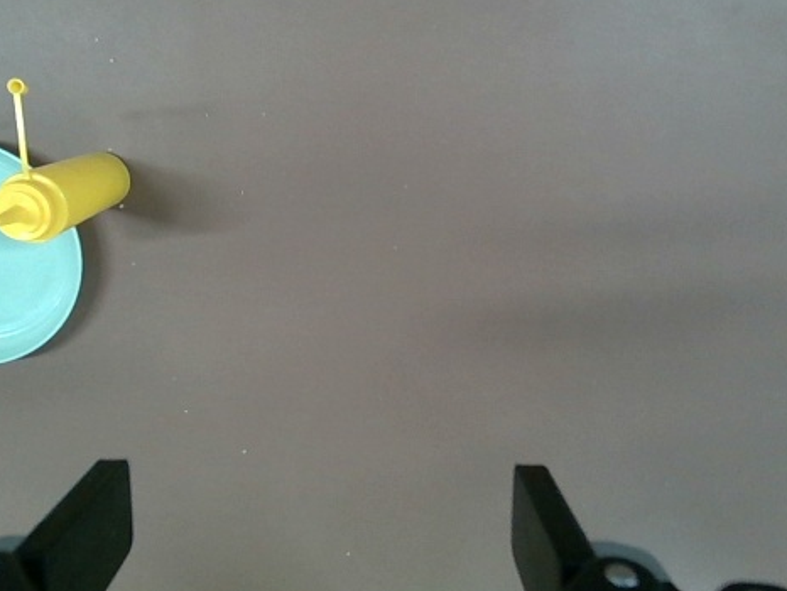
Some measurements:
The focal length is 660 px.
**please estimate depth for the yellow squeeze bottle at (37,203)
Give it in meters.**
Maybe 0.413 m.

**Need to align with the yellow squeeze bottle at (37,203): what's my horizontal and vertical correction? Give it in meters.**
0.198 m to the left and 0.054 m up to line up with the yellow squeeze bottle at (37,203).

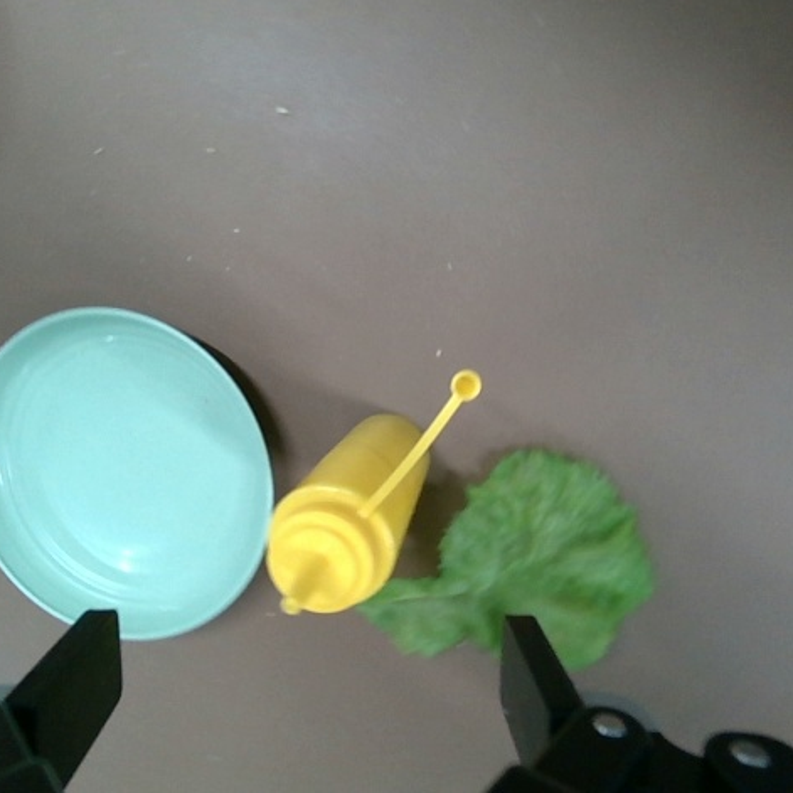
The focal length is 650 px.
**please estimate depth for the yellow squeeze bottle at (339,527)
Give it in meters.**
Maybe 0.219 m.

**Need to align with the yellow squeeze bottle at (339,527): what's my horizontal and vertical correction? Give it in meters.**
0.005 m to the right and 0.008 m up to line up with the yellow squeeze bottle at (339,527).

